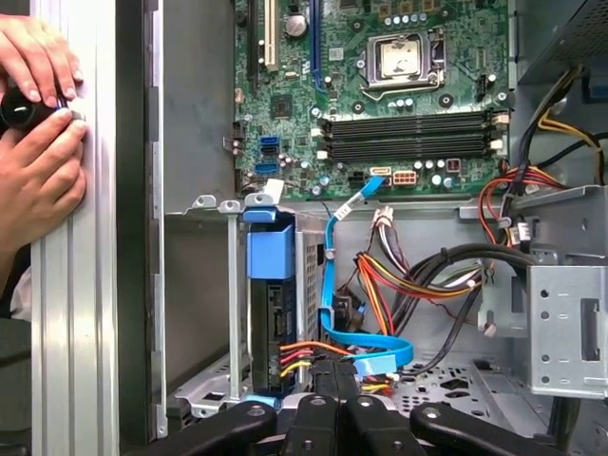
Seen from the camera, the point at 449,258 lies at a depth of 28 centimeters.
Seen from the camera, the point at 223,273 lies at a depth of 36 centimeters.
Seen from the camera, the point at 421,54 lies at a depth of 33 centimeters.
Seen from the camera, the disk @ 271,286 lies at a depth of 22 centimeters.
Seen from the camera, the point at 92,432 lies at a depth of 43 centimeters.
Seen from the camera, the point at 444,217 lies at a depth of 34 centimeters.
